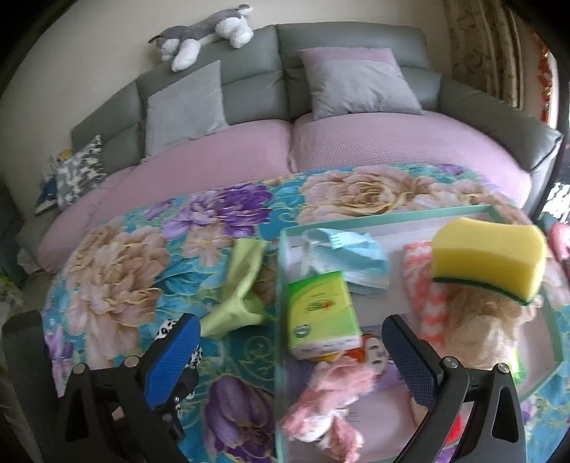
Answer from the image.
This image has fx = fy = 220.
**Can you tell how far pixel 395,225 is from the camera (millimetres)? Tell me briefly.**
Pixel 395,225 appears at a camera distance of 229 millimetres.

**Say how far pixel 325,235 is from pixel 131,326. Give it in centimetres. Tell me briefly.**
A string stretched from pixel 325,235 to pixel 131,326 would measure 26.1 centimetres.

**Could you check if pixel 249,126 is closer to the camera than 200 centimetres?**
Yes

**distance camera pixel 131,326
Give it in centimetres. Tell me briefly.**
In this image, the depth of pixel 131,326 is roughly 21.7 centimetres.

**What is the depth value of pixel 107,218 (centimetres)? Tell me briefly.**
The camera sees pixel 107,218 at a depth of 46.2 centimetres.

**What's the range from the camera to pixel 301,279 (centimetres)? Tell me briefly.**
The distance between the lens and pixel 301,279 is 18.2 centimetres.

